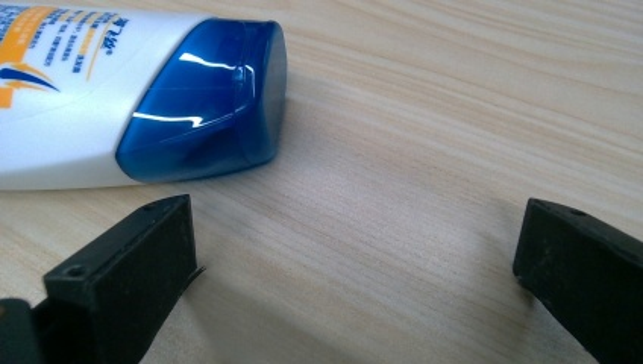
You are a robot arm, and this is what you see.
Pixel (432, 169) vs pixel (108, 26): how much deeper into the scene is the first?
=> 2.1 cm
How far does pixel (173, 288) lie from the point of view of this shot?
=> 7.5 cm
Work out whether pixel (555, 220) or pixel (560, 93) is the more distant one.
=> pixel (560, 93)
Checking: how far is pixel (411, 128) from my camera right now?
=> 11.9 cm
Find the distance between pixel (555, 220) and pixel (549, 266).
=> 1.1 cm
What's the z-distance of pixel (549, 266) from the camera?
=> 7.3 cm
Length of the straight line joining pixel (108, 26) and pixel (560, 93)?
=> 15.6 cm
